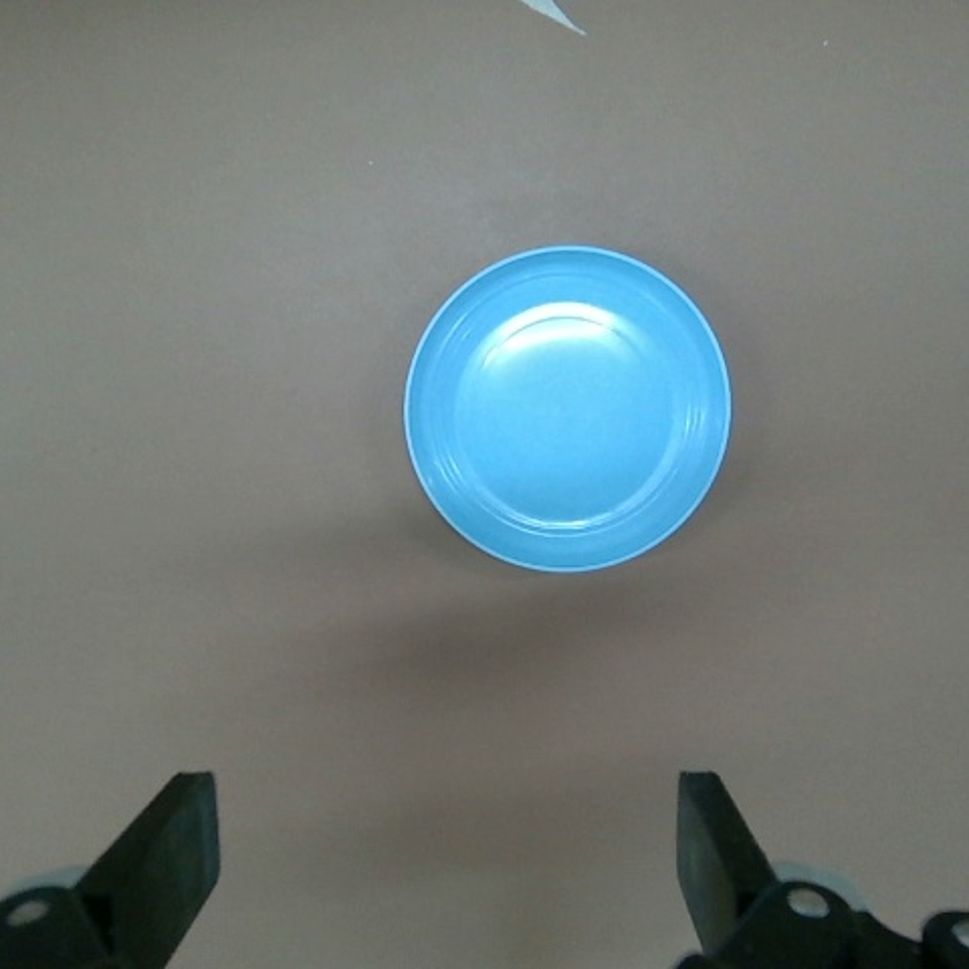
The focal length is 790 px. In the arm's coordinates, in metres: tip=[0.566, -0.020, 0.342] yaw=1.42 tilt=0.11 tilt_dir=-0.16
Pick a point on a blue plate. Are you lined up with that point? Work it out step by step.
Blue plate: pixel (566, 408)
Spot straight below the gripper: (482, 485)
Gap right in the picture: about 0.054 m
Gap up in the picture: about 0.047 m
Picture right, in the arm's axes = (cos(yaw), sin(yaw)) = (cos(1.42), sin(1.42)) = (0.150, 0.989)
Picture up, in the arm's axes = (-sin(yaw), cos(yaw)) = (-0.989, 0.150)
Move = gap right * picture right + gap up * picture up = 0.054 * (0.150, 0.989) + 0.047 * (-0.989, 0.150) = (-0.038, 0.060) m
Target = tip + move = (0.566, -0.020) + (-0.038, 0.060) = (0.528, 0.040) m
Length of the move = sqrt((-0.038)^2 + 0.060^2) = 0.071 m
Lined up (within 0.02 m)? 0.071 >= 0.02, so no
